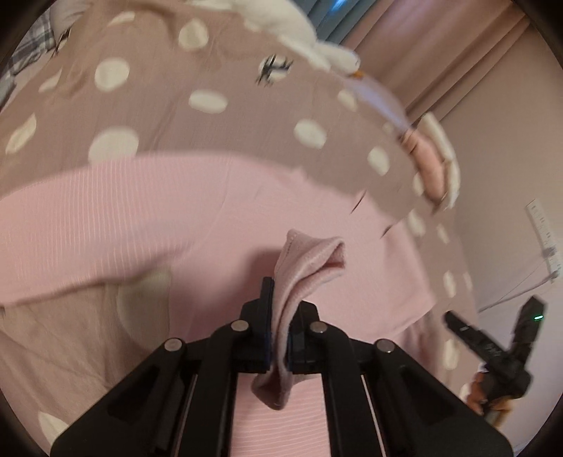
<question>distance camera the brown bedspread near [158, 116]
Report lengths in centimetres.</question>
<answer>approximately 23.7 cm</answer>
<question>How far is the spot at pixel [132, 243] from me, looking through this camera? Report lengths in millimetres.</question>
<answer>approximately 156 mm</answer>
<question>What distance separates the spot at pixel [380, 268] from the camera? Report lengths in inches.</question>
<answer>approximately 11.7 in</answer>
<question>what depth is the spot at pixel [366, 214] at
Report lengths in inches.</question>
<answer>approximately 13.9 in</answer>
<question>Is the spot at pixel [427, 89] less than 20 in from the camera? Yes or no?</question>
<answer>no</answer>
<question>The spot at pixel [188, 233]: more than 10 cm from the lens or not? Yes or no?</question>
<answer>yes</answer>
